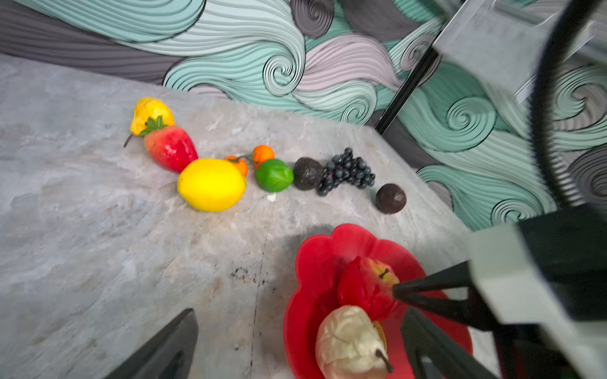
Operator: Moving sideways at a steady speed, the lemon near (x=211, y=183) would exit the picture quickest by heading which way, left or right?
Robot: left
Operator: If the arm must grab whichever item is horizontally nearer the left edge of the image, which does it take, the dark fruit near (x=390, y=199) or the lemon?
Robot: the lemon
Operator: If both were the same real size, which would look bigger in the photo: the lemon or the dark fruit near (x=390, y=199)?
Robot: the lemon
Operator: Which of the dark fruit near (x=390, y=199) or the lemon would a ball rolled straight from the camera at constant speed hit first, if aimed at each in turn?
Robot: the lemon
